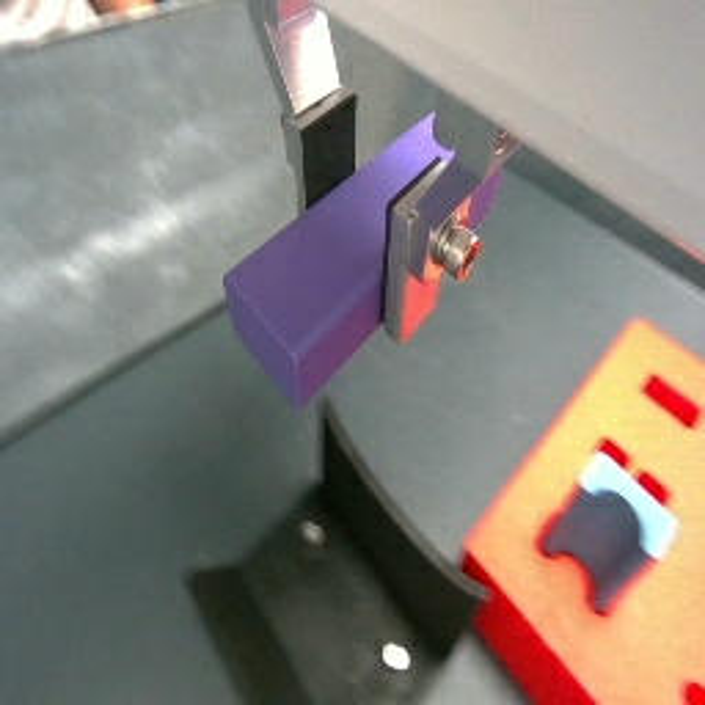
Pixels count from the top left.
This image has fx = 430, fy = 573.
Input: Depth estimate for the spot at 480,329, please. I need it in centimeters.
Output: 40.7 cm
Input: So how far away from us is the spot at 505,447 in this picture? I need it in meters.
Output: 0.338 m
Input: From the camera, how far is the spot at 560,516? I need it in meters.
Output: 0.227 m
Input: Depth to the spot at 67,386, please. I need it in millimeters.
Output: 337 mm
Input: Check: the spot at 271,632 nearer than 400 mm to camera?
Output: yes
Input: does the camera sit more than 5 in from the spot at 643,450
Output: yes
